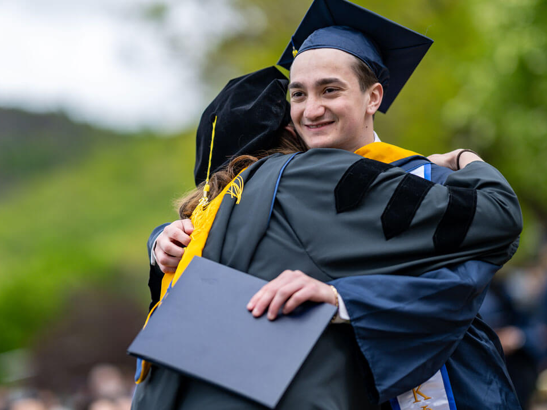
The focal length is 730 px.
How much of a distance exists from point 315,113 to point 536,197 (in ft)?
58.2

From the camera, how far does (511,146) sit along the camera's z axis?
48.8ft

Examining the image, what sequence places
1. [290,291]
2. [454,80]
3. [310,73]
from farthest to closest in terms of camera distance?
1. [454,80]
2. [310,73]
3. [290,291]

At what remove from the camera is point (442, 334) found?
2324mm

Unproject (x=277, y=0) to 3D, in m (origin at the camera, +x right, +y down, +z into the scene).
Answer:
(0.11, -5.13, 18.17)

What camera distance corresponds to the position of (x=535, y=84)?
11733 mm

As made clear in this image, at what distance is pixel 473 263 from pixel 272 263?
651mm

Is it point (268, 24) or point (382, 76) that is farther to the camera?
point (268, 24)

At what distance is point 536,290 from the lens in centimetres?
1206

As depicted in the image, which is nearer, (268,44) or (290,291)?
(290,291)

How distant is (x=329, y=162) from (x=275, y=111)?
0.51m

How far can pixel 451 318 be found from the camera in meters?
2.30

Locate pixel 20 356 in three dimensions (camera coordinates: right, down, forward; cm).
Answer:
(-1185, 712, 3431)

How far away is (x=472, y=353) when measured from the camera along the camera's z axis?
8.41 feet

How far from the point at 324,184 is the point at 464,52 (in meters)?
15.0

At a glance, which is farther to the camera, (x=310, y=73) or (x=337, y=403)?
(x=310, y=73)

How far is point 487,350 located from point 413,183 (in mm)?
708

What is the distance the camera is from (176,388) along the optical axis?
2.24 meters

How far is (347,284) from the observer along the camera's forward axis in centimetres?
227

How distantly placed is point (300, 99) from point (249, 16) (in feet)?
55.4

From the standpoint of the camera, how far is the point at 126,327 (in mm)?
23583

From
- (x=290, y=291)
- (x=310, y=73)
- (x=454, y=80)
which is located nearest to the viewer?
(x=290, y=291)

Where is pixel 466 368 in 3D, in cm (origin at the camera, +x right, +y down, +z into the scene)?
(68, 58, 254)
